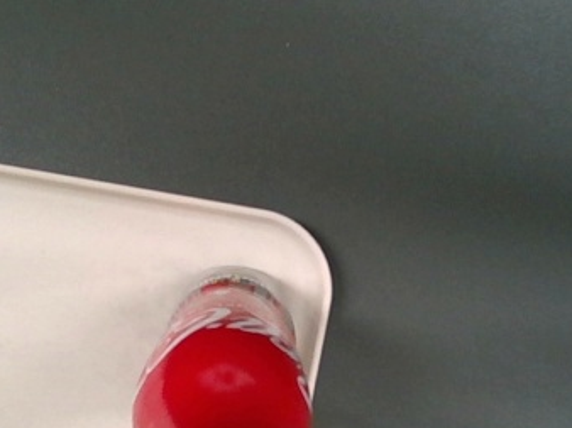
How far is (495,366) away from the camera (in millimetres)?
292

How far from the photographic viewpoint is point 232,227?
28.8 centimetres

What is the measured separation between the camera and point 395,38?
291mm

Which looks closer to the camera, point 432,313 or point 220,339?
point 220,339

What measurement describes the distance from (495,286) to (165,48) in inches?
7.03

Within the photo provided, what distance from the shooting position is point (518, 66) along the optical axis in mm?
293

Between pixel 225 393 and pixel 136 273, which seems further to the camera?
pixel 136 273

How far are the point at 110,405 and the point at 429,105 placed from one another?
19.4 centimetres

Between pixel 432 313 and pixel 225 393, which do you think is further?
pixel 432 313

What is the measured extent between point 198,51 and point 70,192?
0.273 ft

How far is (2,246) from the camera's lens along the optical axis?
0.285 metres

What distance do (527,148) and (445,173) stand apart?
37 mm

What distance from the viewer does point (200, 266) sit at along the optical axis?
0.287 meters

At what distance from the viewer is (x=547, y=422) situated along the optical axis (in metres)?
0.293

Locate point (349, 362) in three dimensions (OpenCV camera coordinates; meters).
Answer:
(0.028, 0.067, 0.290)

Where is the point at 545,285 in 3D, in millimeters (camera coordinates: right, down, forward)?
(115, 32, 293)

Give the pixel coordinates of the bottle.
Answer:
(219,384)

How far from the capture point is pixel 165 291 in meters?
0.287
